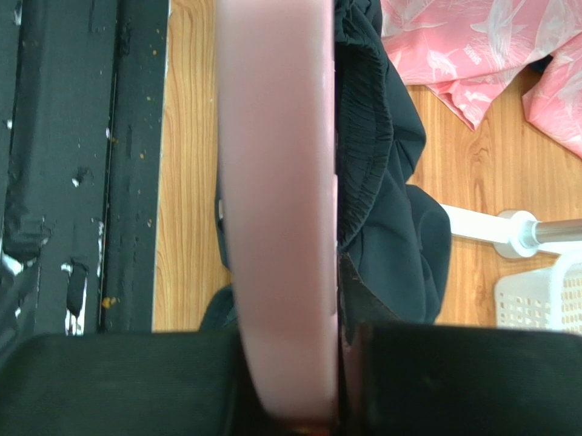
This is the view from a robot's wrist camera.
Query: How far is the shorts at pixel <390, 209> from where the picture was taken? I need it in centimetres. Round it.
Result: 33
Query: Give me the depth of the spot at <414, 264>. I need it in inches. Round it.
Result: 13
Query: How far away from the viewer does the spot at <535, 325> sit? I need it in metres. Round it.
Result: 0.38
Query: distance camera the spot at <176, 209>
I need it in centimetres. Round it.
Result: 33
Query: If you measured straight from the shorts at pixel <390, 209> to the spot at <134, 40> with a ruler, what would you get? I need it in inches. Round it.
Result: 10
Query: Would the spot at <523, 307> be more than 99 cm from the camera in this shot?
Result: no
